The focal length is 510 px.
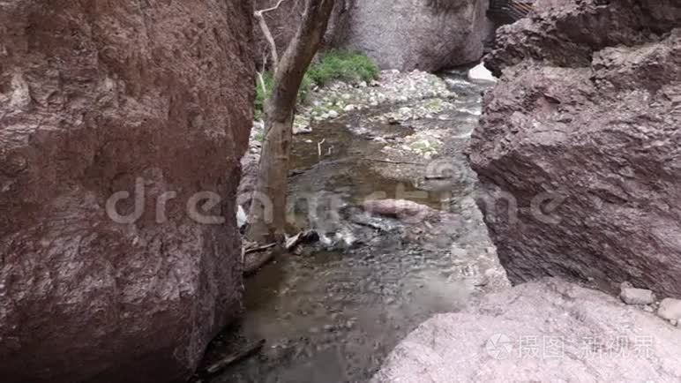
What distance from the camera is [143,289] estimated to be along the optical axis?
7.78 ft

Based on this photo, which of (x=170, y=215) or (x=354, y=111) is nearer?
(x=170, y=215)

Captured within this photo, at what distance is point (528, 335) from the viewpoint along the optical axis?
2.17 meters

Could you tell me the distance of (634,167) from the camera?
2.23 meters

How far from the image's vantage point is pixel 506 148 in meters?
2.70

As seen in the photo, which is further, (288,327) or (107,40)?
(288,327)

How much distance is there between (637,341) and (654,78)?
113 centimetres

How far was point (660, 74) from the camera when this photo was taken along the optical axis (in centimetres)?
220

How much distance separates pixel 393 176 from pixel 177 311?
191 inches

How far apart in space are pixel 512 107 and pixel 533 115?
0.17 meters

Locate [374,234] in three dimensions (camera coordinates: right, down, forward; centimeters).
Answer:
(35, 44, 525)

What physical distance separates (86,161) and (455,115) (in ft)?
31.4

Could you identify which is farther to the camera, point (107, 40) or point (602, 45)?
point (602, 45)

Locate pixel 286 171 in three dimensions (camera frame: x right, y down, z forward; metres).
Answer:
(-0.50, -0.18, 4.69)

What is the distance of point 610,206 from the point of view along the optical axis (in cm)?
236

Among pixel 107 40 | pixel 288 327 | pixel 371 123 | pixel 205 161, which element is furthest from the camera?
pixel 371 123

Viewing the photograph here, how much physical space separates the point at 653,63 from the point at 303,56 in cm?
255

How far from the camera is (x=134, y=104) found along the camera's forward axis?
2092 mm

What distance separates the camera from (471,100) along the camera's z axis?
40.3 ft

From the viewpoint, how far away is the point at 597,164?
7.70 feet

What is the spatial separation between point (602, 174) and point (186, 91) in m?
1.97

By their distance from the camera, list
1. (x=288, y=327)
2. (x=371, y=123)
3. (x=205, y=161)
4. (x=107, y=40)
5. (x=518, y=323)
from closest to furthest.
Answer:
(x=107, y=40) < (x=518, y=323) < (x=205, y=161) < (x=288, y=327) < (x=371, y=123)

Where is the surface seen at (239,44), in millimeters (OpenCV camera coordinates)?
(-574, -835, 2885)
